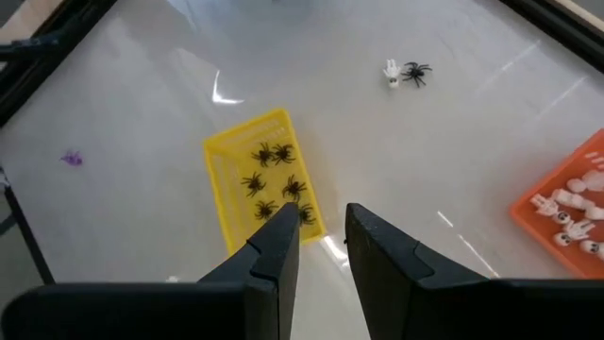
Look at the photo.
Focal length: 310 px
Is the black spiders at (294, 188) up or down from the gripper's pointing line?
The gripper should go down.
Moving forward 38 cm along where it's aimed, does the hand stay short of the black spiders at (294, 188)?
no
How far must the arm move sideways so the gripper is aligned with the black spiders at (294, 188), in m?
Just about 0.017 m to the left.
